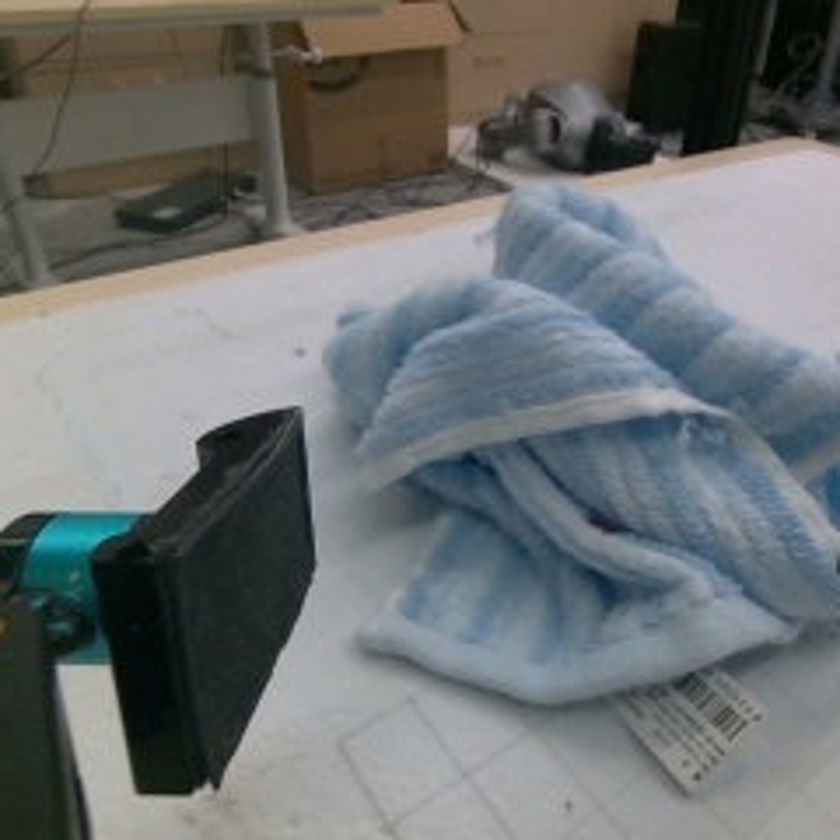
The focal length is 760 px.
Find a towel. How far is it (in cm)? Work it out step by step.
Location: (624, 432)
Endpoints: (520, 698), (661, 254)
Apparent span = √((661 − 520)² + (698 − 254)²) = 466 px
Physical span ≈ 12.5 cm
Depth = focal length × physical span / apparent span = 760 × 12.5 / 466 = 20.4 cm
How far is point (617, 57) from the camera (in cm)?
309.2
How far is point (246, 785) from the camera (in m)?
0.166
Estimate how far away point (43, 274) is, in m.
1.658
